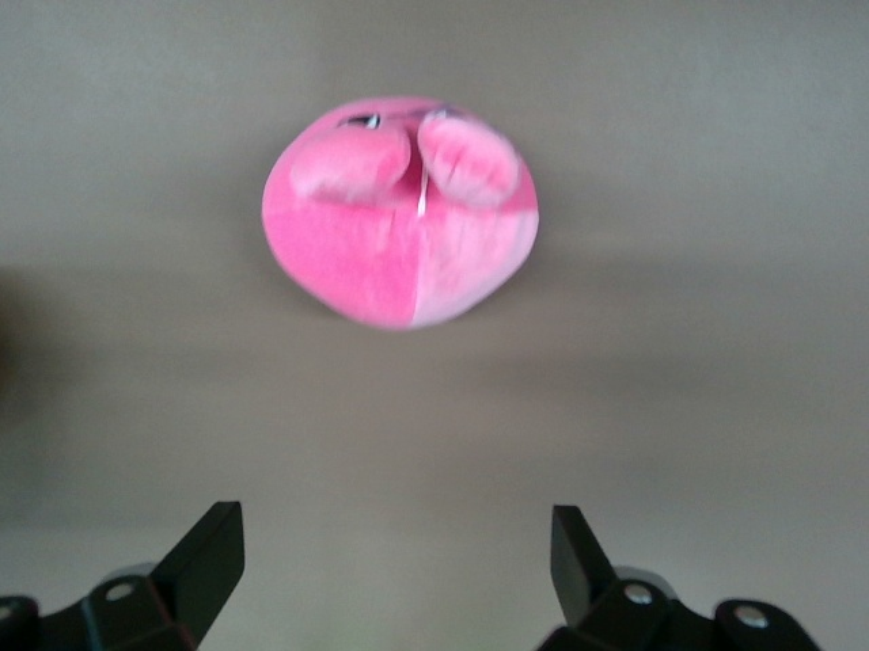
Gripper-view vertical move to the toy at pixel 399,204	up
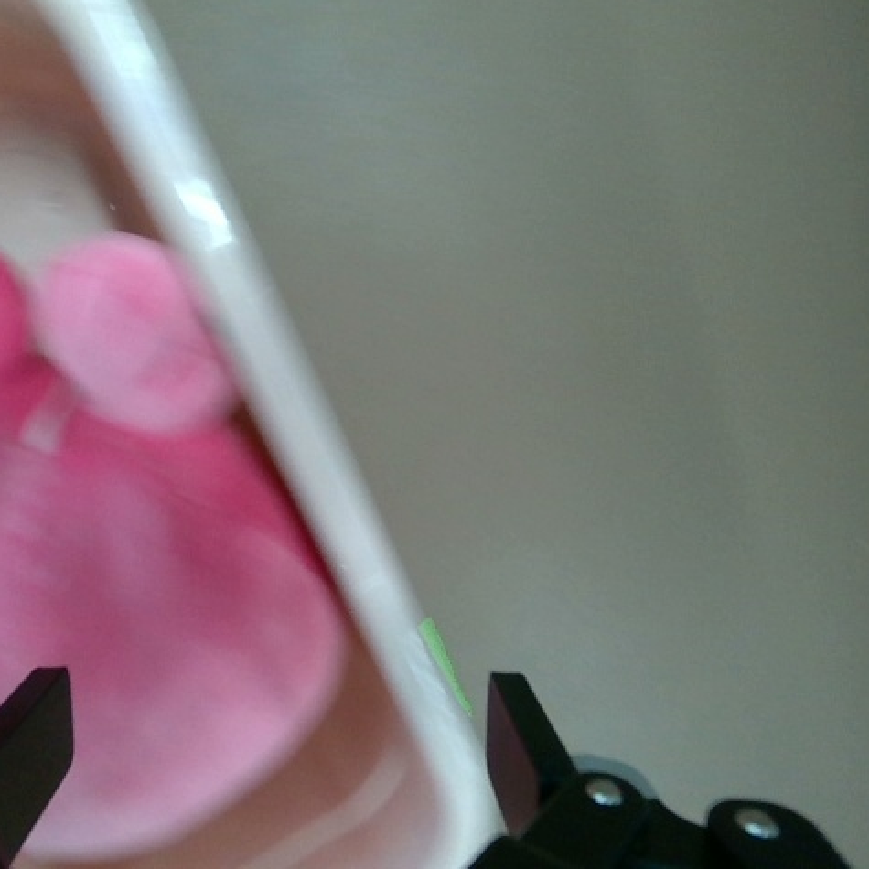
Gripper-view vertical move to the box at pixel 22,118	up
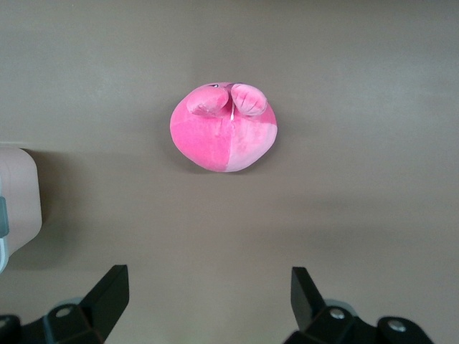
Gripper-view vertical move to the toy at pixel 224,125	up
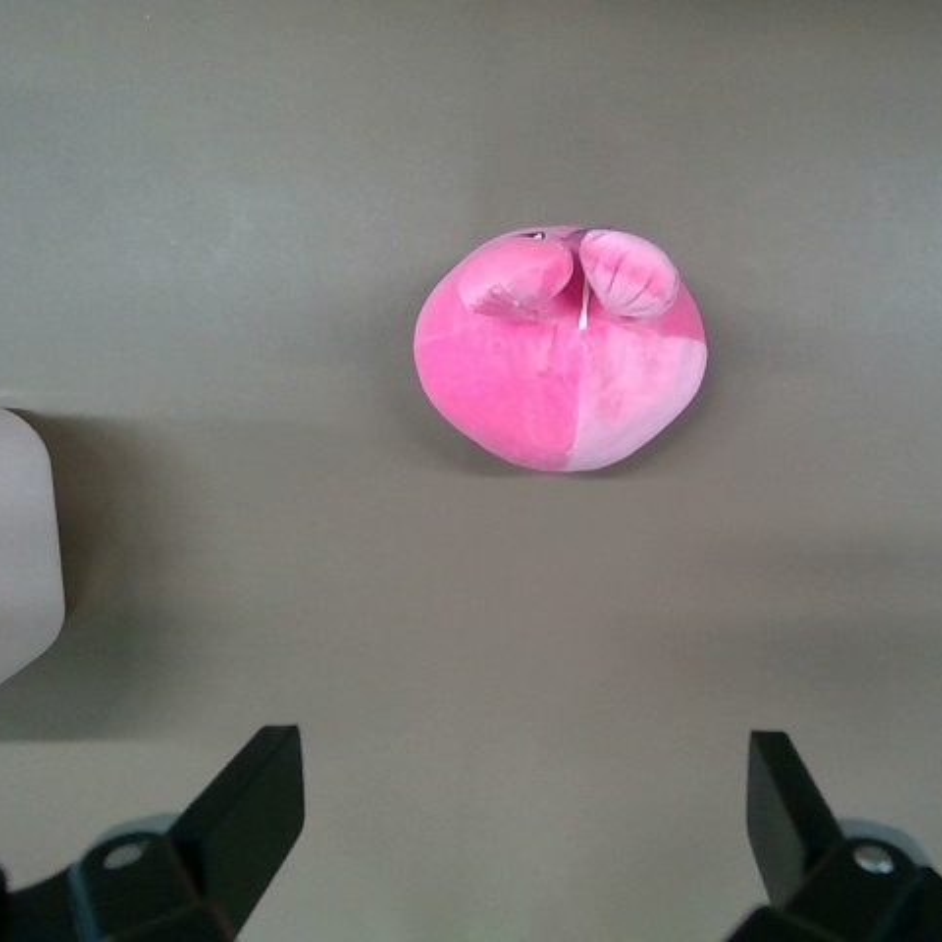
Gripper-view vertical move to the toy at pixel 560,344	up
